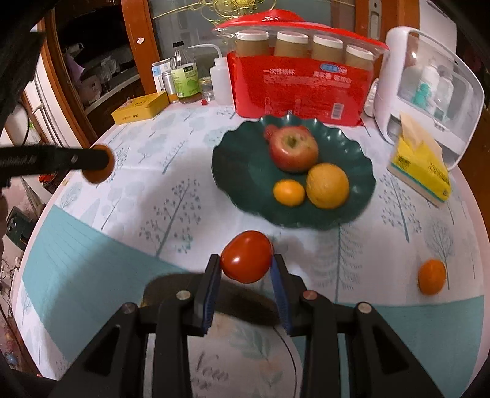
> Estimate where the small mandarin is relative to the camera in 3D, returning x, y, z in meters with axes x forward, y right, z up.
(0.207, 0.049, 0.022)
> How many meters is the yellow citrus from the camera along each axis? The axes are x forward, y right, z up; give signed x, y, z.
(0.190, 0.090, 0.028)
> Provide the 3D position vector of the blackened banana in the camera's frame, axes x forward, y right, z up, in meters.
(0.145, 0.000, -0.079)
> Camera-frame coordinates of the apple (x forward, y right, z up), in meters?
(0.215, 0.059, 0.076)
